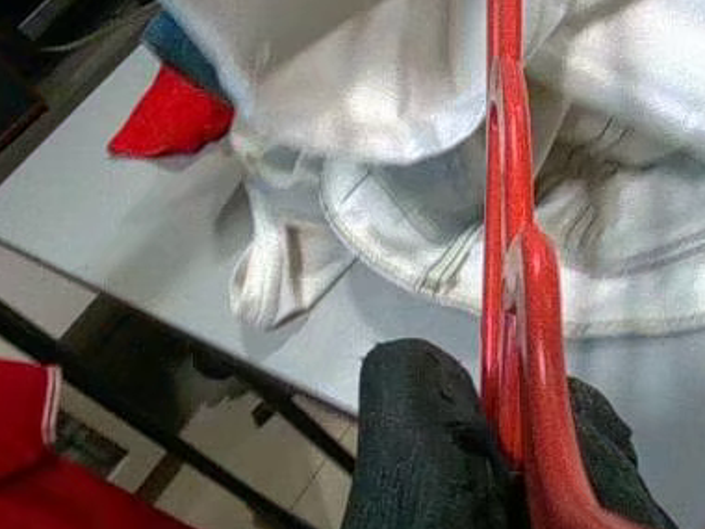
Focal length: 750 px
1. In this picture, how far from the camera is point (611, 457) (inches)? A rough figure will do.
Around 3 in
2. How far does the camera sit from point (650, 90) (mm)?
Around 196 mm
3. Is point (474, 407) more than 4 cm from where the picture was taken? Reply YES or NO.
YES
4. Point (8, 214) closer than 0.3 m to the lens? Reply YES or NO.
NO
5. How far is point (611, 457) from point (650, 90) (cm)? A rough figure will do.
Around 15 cm
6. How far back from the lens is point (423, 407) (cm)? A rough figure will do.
Around 7 cm
